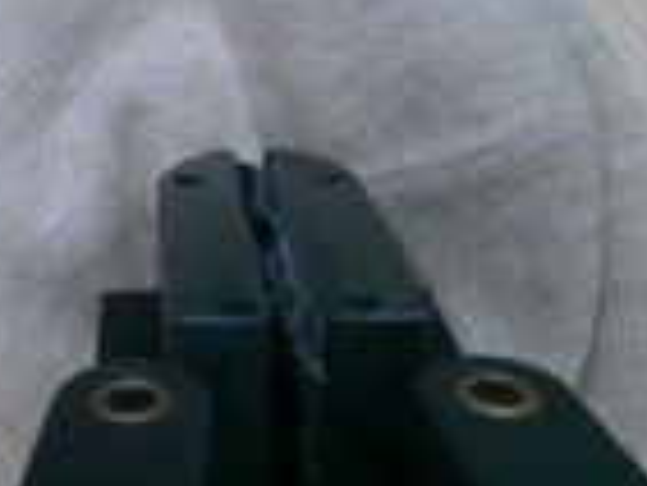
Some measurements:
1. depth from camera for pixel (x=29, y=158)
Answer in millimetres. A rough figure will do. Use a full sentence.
In this image, the depth of pixel (x=29, y=158) is roughly 101 millimeters.
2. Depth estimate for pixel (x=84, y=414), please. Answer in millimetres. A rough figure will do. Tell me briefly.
The distance between the lens and pixel (x=84, y=414) is 62 millimeters.
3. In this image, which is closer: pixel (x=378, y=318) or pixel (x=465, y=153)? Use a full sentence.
Of pixel (x=465, y=153) and pixel (x=378, y=318), the one nearer the lens is pixel (x=378, y=318).
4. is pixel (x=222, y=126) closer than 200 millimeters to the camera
Yes
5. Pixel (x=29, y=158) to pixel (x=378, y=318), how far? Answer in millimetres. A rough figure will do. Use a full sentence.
Measured point to point, pixel (x=29, y=158) and pixel (x=378, y=318) are 49 millimeters apart.
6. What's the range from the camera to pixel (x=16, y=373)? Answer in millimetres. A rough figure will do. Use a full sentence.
Seen from the camera, pixel (x=16, y=373) lies at a depth of 98 millimeters.
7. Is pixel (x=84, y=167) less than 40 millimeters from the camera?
No
